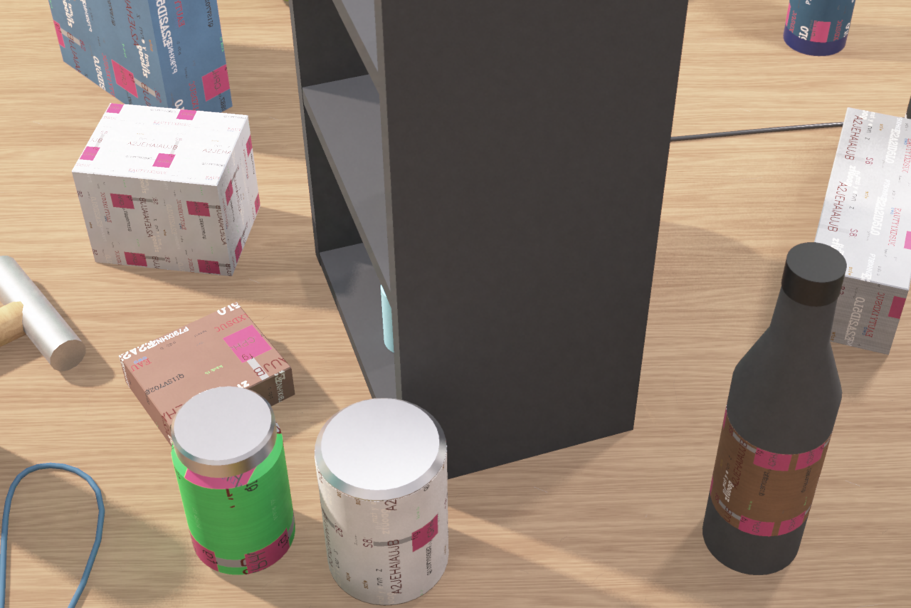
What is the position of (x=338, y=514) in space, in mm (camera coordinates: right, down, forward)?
(-65, 117, 764)

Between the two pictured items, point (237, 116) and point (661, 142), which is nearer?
point (661, 142)

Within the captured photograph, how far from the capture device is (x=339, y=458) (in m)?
0.757

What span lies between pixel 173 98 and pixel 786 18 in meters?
0.547

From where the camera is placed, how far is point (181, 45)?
3.602ft

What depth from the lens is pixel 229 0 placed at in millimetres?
1296

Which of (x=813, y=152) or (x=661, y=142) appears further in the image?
(x=813, y=152)

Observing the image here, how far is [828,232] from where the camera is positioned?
957mm

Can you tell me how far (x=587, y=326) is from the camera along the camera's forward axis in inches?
32.54

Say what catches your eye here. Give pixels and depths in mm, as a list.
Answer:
- box (169, 189): 970 mm

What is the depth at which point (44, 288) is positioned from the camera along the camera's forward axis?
1.015 metres

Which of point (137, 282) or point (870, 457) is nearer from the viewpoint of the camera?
point (870, 457)

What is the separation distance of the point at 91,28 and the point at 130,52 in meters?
0.056

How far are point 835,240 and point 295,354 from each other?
386mm

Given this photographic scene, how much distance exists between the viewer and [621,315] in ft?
2.724

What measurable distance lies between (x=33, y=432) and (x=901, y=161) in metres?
0.649

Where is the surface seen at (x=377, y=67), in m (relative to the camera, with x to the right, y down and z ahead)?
(-0.038, -0.117, 0.674)

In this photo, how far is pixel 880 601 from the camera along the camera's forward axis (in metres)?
0.816
